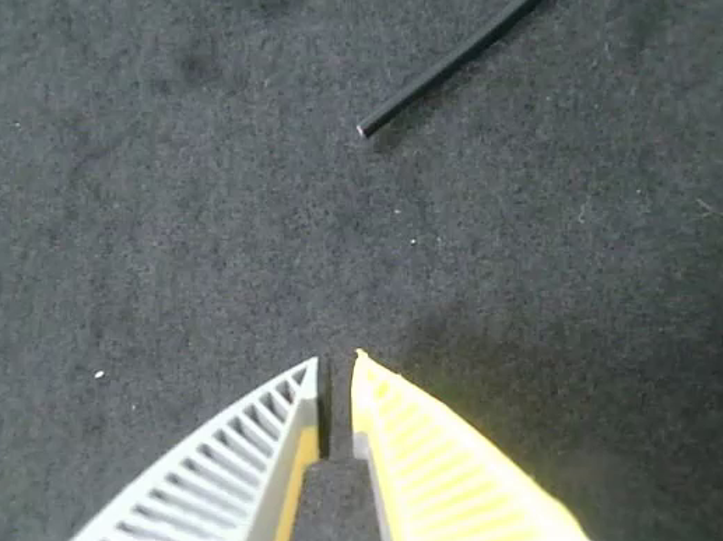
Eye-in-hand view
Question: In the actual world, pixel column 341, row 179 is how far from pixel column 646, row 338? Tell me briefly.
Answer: Somewhere around 0.098 m.

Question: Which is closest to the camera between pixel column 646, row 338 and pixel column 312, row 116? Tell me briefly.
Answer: Pixel column 646, row 338 is in front.

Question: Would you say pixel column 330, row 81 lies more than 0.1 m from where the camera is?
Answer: Yes.

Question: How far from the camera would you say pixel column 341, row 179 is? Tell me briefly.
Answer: Somewhere near 0.197 m.

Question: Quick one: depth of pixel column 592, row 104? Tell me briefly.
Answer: Close to 0.177 m.

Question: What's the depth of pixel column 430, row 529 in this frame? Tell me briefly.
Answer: Somewhere near 0.089 m.

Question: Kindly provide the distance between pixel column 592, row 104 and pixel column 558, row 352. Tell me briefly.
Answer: 0.070 m

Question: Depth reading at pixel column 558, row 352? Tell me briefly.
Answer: Around 0.166 m.

